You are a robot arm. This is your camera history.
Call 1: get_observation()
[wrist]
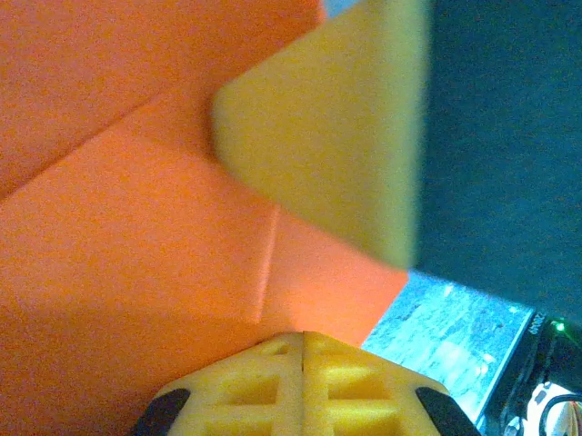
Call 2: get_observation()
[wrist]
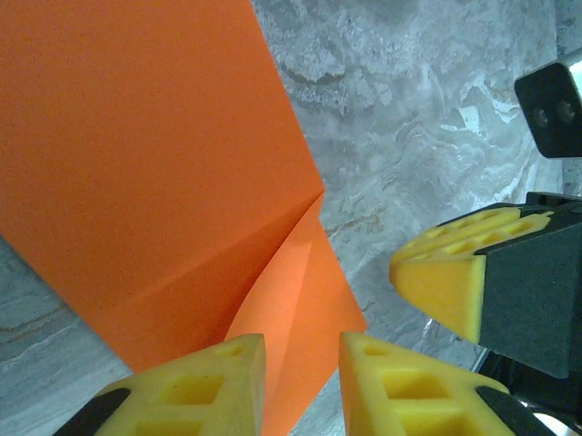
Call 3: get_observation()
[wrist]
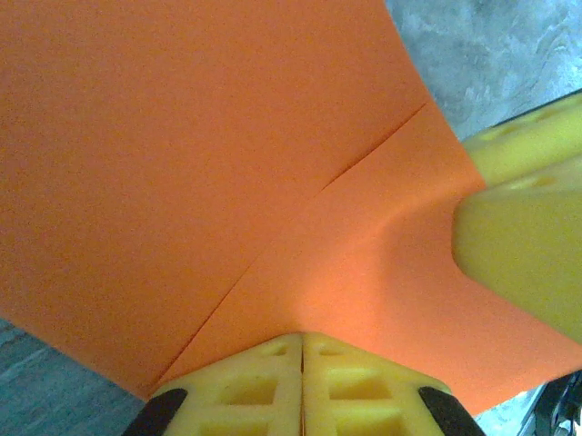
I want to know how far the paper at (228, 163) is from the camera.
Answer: 7.2 cm.
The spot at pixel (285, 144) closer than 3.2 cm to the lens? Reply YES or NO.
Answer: NO.
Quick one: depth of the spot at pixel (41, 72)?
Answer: 5.2 cm.
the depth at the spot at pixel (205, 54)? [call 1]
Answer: 6.3 cm.
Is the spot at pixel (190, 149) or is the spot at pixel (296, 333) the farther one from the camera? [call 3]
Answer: The spot at pixel (296, 333).
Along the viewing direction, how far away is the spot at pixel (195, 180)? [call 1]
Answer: 6.5 cm.
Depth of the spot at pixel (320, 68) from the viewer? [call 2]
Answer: 16.5 cm.
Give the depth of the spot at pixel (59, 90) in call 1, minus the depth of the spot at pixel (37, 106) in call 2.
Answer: -4.8 cm.
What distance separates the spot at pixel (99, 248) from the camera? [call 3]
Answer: 6.1 cm.
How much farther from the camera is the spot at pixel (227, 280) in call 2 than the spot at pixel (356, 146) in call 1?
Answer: 9.8 cm.
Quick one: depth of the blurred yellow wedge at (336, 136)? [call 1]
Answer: 4.5 cm.
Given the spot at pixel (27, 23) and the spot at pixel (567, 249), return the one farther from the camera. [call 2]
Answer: The spot at pixel (567, 249).
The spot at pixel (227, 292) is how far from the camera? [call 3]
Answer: 7.8 cm.
